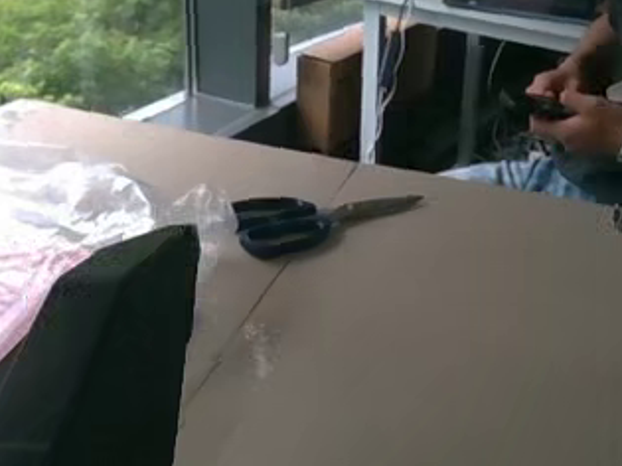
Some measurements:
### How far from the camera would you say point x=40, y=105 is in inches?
30 in

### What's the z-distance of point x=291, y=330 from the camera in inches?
19 in

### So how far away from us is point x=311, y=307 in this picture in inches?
20 in

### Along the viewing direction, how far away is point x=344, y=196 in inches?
25 in

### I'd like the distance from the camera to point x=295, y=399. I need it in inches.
17 in

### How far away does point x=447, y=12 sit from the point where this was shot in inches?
57 in

